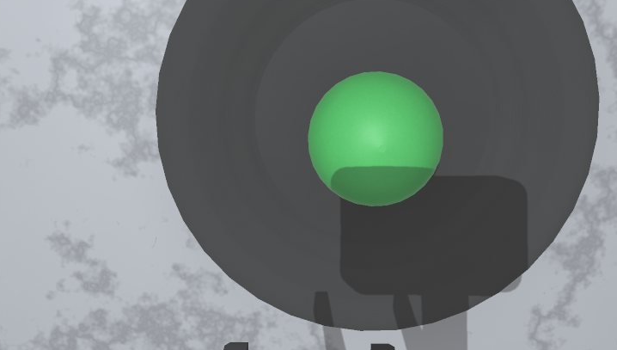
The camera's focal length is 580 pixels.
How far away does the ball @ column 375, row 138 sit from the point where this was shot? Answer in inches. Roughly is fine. Somewhere near 9 inches.
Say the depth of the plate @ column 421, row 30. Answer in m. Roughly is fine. Depth: 0.27 metres.
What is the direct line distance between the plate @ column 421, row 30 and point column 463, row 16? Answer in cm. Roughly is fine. About 2 centimetres apart.
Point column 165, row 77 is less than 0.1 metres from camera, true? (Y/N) N
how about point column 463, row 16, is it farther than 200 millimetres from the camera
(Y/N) Y
